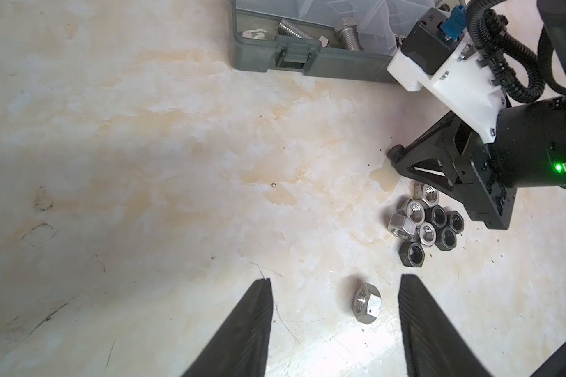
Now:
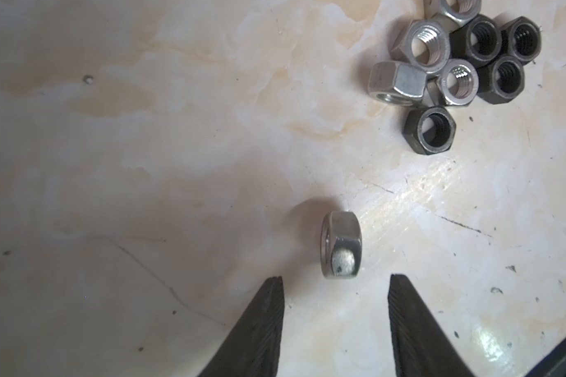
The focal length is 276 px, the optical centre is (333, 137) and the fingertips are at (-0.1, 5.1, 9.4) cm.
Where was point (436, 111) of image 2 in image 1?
[417, 244]
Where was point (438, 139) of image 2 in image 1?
[416, 260]
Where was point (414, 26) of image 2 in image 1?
[409, 201]
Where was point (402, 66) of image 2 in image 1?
[406, 218]
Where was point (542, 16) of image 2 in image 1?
[464, 213]
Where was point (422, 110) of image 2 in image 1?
[410, 243]
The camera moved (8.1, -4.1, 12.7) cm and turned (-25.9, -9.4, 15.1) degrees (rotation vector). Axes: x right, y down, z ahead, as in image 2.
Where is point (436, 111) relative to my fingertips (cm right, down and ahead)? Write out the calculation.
In image 1: (417, 244)
Lens distortion: small
Without the rotation = (417, 244) rotated by (25.9, 9.4, -15.1) degrees = (473, 86)
Shift in x = 473 - 436 = 37 px
Pixels from centre = 473 - 333 = 140 px
Depth = (focal length × move right - pixels from centre × move ahead) / shift = (276 × 8.1 - 140 × 12.7) / 37 = (2235.6 - 1778) / 37 = 457.6 / 37 = 12.4 cm
Right of the camera = (x - centre x) × depth / focal length = (436 - 333) × 12.4 / 276 = 4.6 cm
Down from the camera = (y - centre y) × depth / focal length = (111 - 137) × 12.4 / 276 = -1.2 cm
From the fingertips = (right, down, depth) - fingertips = (4.6, -1.2, 12.4) - (-0.1, 5.1, 9.4) = (4.7, -6.3, 3.0) cm
Would closing now pinch that exact spot? no
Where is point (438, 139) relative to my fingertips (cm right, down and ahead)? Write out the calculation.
In image 1: (416, 260)
Lens distortion: small, but non-square pixels can throw off triangulation
Depth ≈ 13.2 cm
Right of the camera = (x - centre x) × depth / focal length = (438 - 333) × 13.2 / 276 = 5.0 cm
Down from the camera = (y - centre y) × depth / focal length = (139 - 137) × 13.2 / 276 = 0.1 cm
From the fingertips = (right, down, depth) - fingertips = (5.0, 0.1, 13.2) - (-0.1, 5.1, 9.4) = (5.1, -5.0, 3.8) cm
Would closing now pinch that exact spot? no
